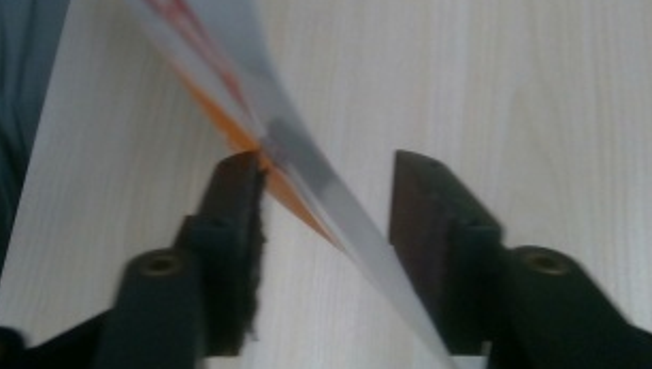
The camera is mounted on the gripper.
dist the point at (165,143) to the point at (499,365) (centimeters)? 18.5 cm
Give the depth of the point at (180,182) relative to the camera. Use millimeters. 217 mm
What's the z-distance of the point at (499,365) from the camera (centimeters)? 6.9 cm
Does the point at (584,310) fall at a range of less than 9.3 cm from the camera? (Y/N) Y
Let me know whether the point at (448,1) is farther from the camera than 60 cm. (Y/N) N
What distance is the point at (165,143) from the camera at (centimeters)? 21.7 cm
